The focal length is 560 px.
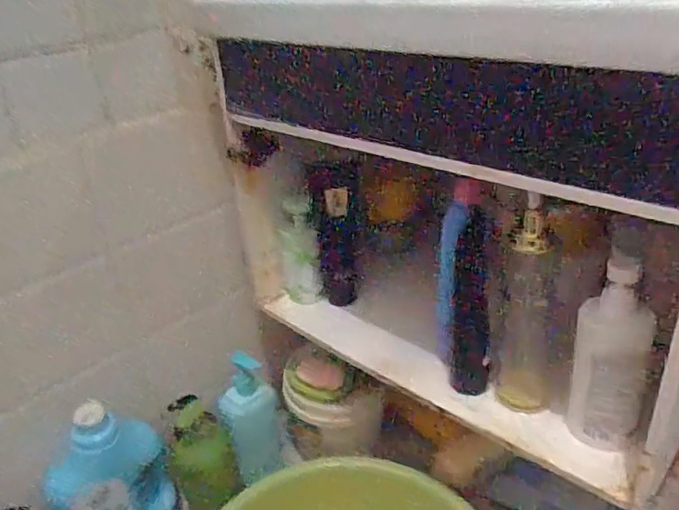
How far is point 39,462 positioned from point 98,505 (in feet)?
0.352

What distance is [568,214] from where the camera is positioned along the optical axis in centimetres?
52.3

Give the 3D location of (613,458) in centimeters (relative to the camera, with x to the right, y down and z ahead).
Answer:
(26.0, 19.3, 53.1)

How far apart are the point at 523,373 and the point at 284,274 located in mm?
376

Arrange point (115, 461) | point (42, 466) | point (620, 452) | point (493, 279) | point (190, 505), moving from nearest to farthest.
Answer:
point (620, 452) < point (493, 279) < point (42, 466) < point (115, 461) < point (190, 505)

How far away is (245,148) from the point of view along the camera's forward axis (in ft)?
2.500

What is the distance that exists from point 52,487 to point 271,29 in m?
0.629

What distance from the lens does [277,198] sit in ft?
2.626

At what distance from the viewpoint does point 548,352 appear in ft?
1.960

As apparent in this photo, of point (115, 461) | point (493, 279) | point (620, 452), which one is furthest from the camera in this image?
point (115, 461)

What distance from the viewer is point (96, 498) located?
74.0 cm

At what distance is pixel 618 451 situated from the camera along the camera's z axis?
52.9cm

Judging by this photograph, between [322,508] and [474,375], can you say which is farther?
[322,508]

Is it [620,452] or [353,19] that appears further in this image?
[353,19]

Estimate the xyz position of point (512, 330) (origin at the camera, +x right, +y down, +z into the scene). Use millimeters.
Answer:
(190, 83, 619)

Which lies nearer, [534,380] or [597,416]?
[597,416]

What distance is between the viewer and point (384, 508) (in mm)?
808

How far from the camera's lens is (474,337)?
2.136ft

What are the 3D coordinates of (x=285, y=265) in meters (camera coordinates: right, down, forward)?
(-0.081, 0.016, 0.837)

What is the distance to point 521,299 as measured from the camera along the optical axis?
1.967 ft

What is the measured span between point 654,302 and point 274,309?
20.41 inches

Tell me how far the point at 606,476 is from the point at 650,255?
21.4cm

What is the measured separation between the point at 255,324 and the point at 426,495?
0.362 m
